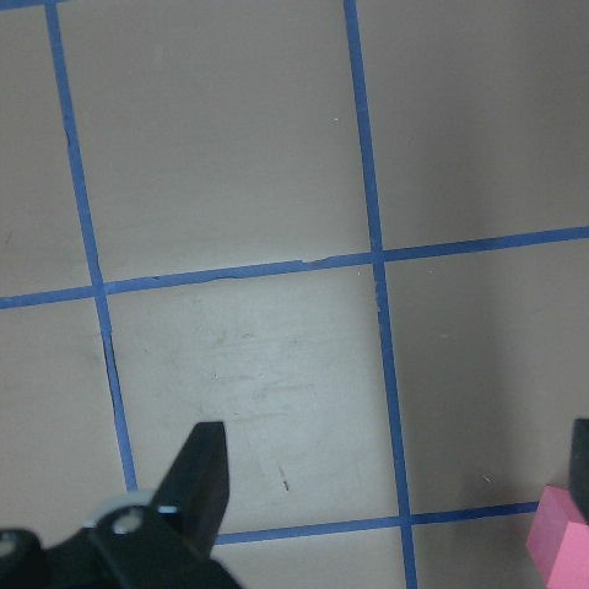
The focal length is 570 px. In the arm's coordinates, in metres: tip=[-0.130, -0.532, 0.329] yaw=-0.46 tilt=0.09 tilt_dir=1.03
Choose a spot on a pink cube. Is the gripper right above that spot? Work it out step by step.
Pink cube: at (569, 557)
Going straight down, the gripper lands at: (377, 294)
Offset right in the picture ≈ 0.147 m
Offset up in the picture ≈ -0.200 m
Picture right, in the arm's axes = (cos(yaw), sin(yaw)) = (cos(-0.46), sin(-0.46)) = (0.896, -0.444)
Picture up, in the arm's axes = (-sin(yaw), cos(yaw)) = (0.444, 0.896)
Move = offset right × picture right + offset up × picture up = 0.147 × (0.896, -0.444) + (-0.200) × (0.444, 0.896) = (0.043, -0.244) m
New position = tip + move = (-0.130, -0.532) + (0.043, -0.244) = (-0.087, -0.776) m
Distance to move = √(0.043² + (-0.244)²) = 0.248 m
Lined up (within 0.02 m)? 0.248 ≥ 0.02, so no
